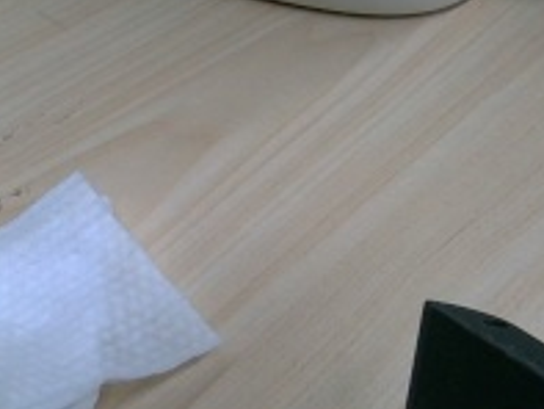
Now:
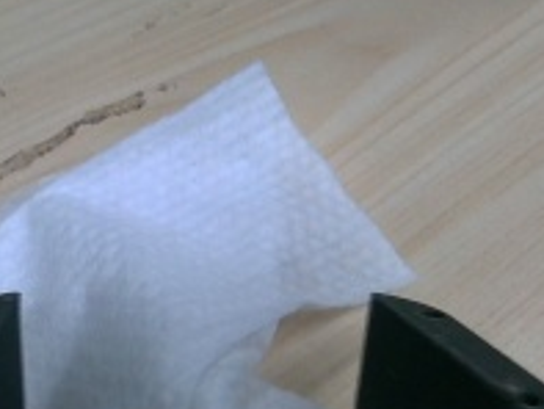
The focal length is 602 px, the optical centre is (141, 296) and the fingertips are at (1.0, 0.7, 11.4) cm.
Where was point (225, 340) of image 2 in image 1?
out of view
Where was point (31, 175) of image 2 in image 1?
out of view
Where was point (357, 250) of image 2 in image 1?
[171, 322]
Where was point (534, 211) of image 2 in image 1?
[333, 267]
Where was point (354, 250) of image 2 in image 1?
[168, 323]
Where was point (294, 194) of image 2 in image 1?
[116, 280]
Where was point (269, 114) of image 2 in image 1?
[92, 213]
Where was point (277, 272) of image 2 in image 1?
[98, 351]
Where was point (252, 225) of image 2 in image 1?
[79, 311]
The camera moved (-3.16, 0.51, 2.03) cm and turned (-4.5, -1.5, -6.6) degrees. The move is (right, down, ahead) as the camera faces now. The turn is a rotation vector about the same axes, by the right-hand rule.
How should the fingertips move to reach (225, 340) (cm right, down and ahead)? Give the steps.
In image 1: out of view, so can't triangulate
Depth ~ 9.5 cm
Right of the camera = (x - centre x) * depth / focal length = (225 - 141) * 9.5 / 602 = 1.3 cm
Down from the camera = (y - centre y) * depth / focal length = (340 - 296) * 9.5 / 602 = 0.7 cm
Offset = (right, down, depth) - fingertips = (1.3, 0.7, 9.5) - (1.0, 0.7, 11.4) = (0.3, 0.0, -1.9) cm
Would the fingertips close on that exact spot? yes
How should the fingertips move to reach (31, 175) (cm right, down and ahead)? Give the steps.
In image 1: out of view, so can't triangulate
Depth ~ 14.7 cm
Right of the camera = (x - centre x) * depth / focal length = (31 - 141) * 14.7 / 602 = -2.7 cm
Down from the camera = (y - centre y) * depth / focal length = (175 - 296) * 14.7 / 602 = -3.0 cm
Offset = (right, down, depth) - fingertips = (-2.7, -3.0, 14.7) - (1.0, 0.7, 11.4) = (-3.7, -3.7, 3.3) cm
Would the fingertips close on that exact spot? no
